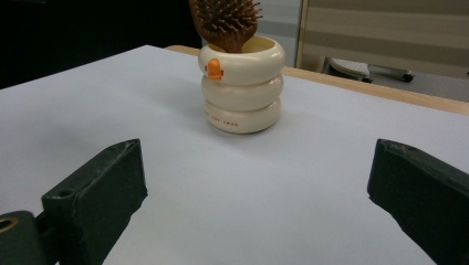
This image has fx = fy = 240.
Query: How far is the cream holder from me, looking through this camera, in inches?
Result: 10 in.
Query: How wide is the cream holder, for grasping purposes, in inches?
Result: 4 in.
